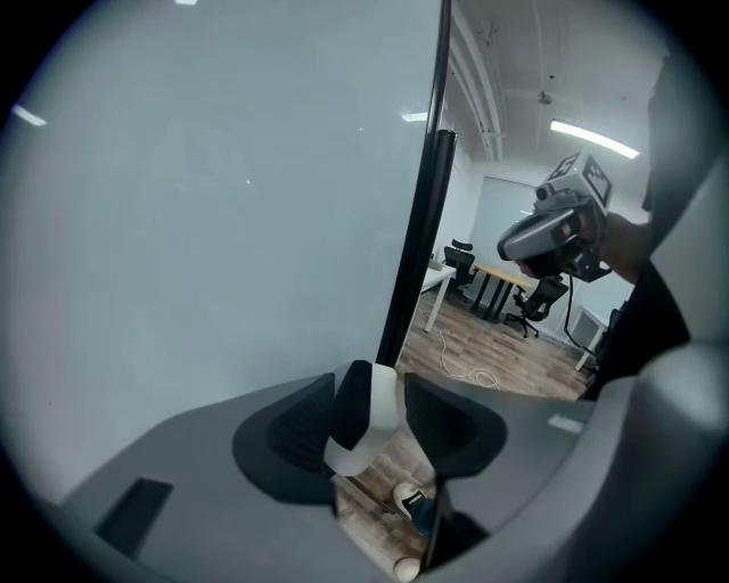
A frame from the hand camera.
The z-distance from the camera to the spot at pixel (354,346) is 0.15 meters.
The depth at the spot at pixel (441,142) is 0.12 meters.
In this photo, of the spot at pixel (500,359) and the spot at pixel (239,308), the more distant one is the spot at pixel (500,359).
From where the picture was taken, the spot at pixel (436,363) is about 1.47 meters away.
The spot at pixel (400,333) sits 0.20 meters from the camera.
